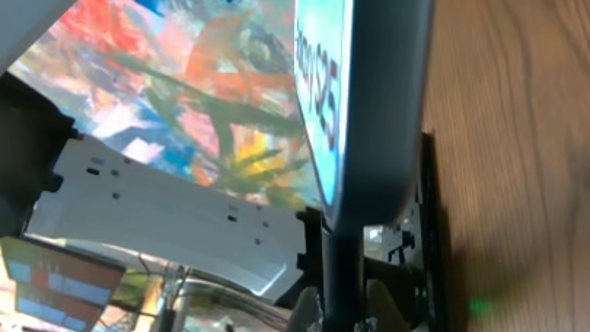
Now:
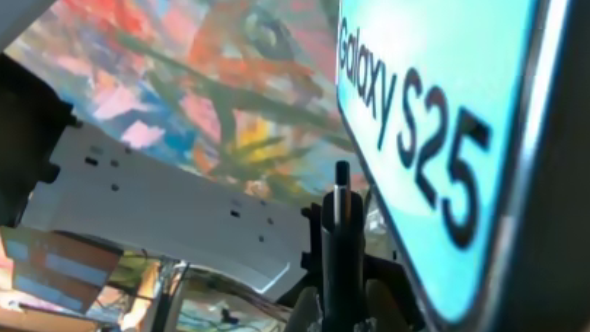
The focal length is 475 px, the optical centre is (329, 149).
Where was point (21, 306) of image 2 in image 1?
[24, 329]
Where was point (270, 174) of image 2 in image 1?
[268, 186]
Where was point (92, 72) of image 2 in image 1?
[91, 91]
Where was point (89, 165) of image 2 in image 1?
[91, 175]
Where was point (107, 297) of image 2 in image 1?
[110, 317]
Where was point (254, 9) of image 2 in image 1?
[247, 24]
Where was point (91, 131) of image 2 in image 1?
[91, 143]
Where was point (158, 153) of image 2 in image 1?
[157, 168]
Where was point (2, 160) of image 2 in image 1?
[8, 172]
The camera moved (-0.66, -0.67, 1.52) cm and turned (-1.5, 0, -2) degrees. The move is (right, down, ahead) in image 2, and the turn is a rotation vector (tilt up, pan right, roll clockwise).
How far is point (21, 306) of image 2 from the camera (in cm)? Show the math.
Same point in image 1: (24, 329)
Lens distortion: small
Without the rotation = (24, 329) rotated by (1.5, 0, 2) degrees = (21, 304)
Shift in y = 304 - 306 = -2 px, too small to triangulate
Estimated depth ~ 311.3 cm
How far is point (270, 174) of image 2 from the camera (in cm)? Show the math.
Same point in image 1: (268, 186)
Lens distortion: small
Without the rotation = (268, 186) rotated by (1.5, 0, 2) degrees = (267, 171)
Shift in x = 267 - 270 = -3 px, too small to triangulate
Estimated depth ~ 142.0 cm
